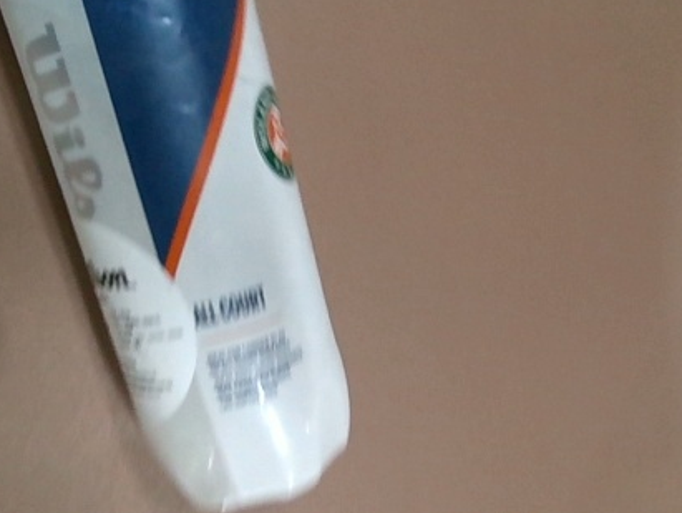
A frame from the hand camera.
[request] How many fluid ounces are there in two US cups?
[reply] There are 16 US fluid ounces in two US cups.
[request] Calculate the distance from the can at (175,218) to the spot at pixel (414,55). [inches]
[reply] It's about 6.1 in.
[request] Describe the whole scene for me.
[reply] A shiny, mostly white container with a blue section and an orange stripe lies at a slant on the left side of the view. It has printed text and a round green and orange logo on it. The background is a plain brown surface, and the picture is slightly blurry.
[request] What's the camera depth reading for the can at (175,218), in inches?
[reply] Depth: 7.9 in.
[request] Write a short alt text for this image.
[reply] Wilson-branded container against a plain brown background
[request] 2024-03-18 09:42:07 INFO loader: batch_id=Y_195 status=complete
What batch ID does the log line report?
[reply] The log line reports batch ID Y_195.
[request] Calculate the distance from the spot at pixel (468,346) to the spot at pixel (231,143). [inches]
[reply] About 7.2 in, straight-line.
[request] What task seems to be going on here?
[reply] Possibly viewing or approaching a container; no clear action is visible
